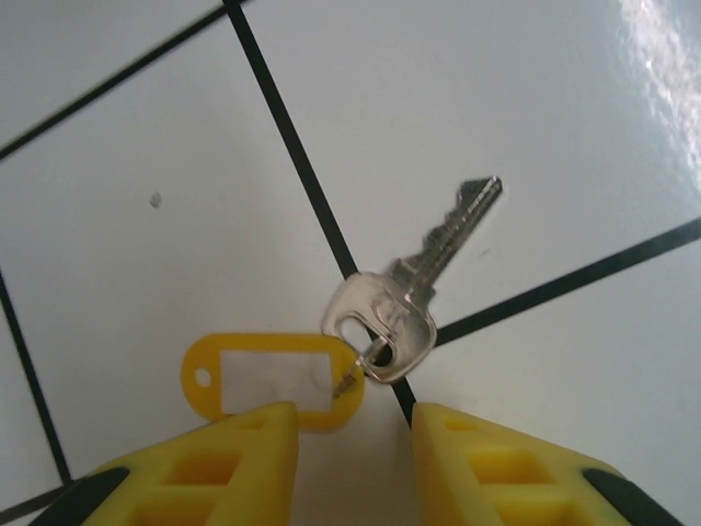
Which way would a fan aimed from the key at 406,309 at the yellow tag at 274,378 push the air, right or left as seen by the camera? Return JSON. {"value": "left"}
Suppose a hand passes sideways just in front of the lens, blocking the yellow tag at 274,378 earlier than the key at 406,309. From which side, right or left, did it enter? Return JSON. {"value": "left"}
